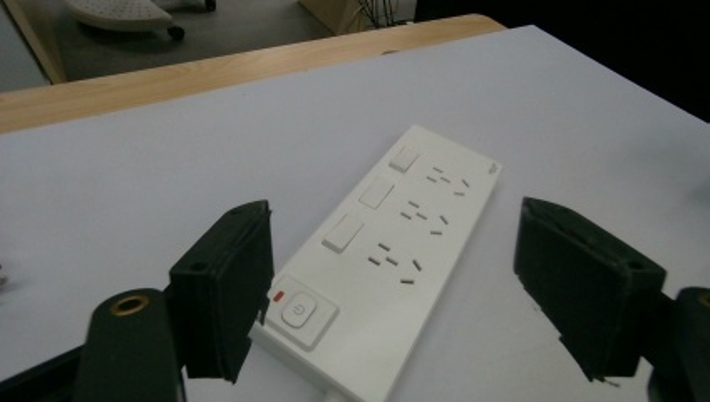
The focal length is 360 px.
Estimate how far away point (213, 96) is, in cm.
34.6
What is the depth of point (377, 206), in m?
0.249
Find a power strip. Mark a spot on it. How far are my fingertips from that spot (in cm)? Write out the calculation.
Where the fingertips would meet: pixel (386, 225), depth ≈ 11.4 cm
Power strip: pixel (359, 287), depth ≈ 20.8 cm
Ahead = object depth − fingertip depth = 20.8 − 11.4 = 9.4 cm
Right of the fingertips ≈ -0.7 cm
Down from the fingertips ≈ 4.2 cm
Total distance = √(ahead² + right² + down²) = √(9.4² + (-0.7)² + 4.2²) = 10.3 cm
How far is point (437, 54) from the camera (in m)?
0.455
